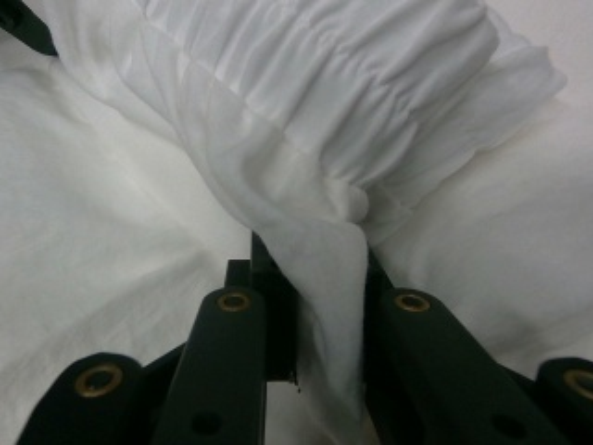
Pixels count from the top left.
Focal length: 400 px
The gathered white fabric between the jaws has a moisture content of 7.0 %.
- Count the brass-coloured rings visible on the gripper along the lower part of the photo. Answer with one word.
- Four
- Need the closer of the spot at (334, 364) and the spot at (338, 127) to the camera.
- The spot at (334, 364).
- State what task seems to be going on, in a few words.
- Gripping or handling white fabric
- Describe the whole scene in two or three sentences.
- A dark gripper with brass-coloured rings at its joints reaches in from the bottom of the view. Gathered white fabric with rows of puckered stitching hangs down between its jaws. The surface around it is also white and looks softly wrinkled.
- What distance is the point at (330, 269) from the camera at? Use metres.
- 0.079 m.
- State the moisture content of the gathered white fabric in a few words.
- 7.0 %
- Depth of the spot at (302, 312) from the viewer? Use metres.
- 0.080 m.
